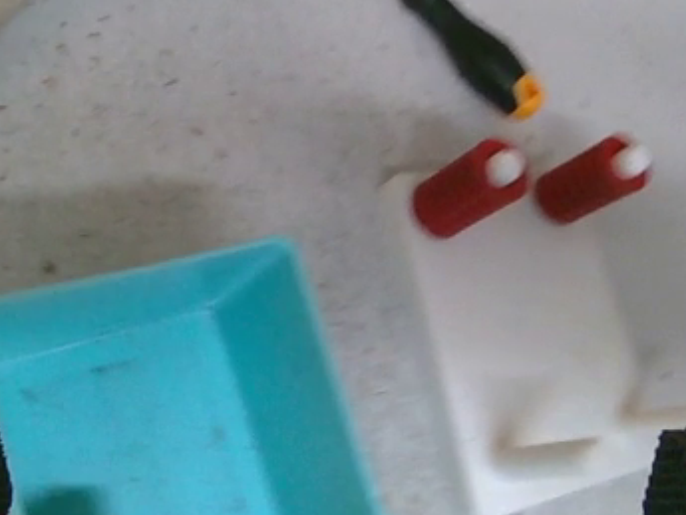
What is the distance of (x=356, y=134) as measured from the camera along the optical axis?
1.276ft

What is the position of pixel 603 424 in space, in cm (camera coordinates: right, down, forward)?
(12.8, 8.1, 38.9)

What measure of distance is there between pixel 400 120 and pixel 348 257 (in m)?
0.086

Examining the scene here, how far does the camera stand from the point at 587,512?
0.386 m

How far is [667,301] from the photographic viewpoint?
45.6 cm

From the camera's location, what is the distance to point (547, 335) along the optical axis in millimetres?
388

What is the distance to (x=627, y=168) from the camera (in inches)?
14.46

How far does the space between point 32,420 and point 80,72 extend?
0.147 metres

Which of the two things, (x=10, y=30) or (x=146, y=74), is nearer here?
(x=10, y=30)

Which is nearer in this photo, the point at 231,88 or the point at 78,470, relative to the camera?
the point at 78,470

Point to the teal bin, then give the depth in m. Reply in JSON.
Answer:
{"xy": [130, 287], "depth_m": 0.255}

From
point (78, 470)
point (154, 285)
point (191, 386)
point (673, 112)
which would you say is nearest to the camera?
point (154, 285)

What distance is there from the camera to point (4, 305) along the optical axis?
223 millimetres

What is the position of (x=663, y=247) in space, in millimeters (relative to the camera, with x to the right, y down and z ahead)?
(192, -7, 468)

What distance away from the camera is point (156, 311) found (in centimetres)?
29.6

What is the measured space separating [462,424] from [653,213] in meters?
0.208

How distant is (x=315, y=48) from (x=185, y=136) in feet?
0.297

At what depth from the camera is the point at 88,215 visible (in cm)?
31.4
